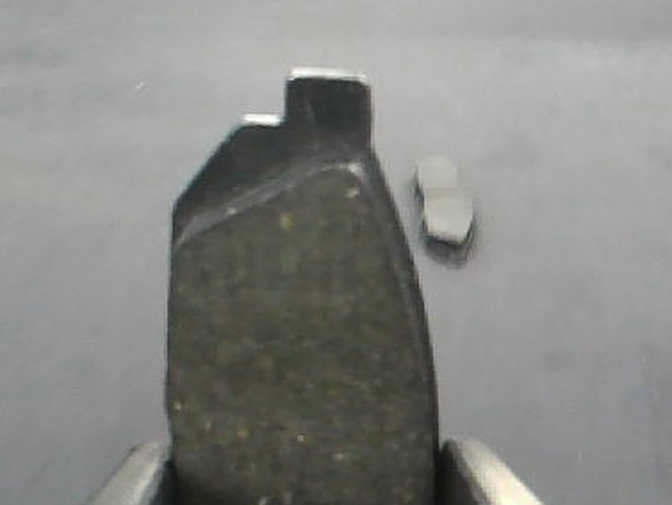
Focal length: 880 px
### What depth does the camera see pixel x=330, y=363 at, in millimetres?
131 mm.

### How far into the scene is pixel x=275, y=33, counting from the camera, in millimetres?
833 mm.

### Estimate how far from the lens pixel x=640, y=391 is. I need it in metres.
0.45 m.

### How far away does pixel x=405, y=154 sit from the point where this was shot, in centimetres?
64 cm.

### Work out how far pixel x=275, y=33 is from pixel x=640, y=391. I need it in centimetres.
52 cm.

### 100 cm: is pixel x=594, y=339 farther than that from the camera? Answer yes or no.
No.

